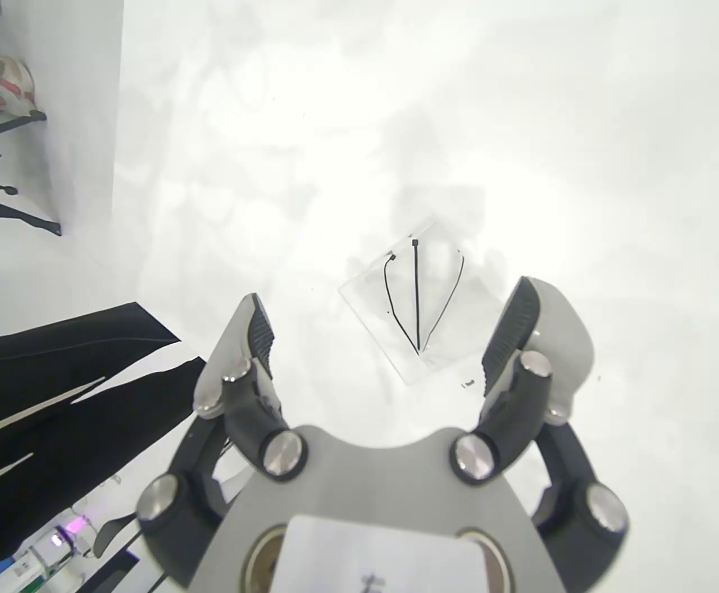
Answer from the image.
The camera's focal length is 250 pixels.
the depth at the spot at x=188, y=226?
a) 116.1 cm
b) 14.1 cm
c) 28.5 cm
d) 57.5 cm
c)

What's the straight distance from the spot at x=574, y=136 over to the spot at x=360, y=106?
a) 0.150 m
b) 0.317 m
a)

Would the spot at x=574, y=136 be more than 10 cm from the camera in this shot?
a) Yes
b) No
a)

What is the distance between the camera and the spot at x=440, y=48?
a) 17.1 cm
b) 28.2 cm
a)

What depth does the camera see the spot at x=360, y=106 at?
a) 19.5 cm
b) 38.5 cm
a)

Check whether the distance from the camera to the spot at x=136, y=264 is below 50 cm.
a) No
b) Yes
b)

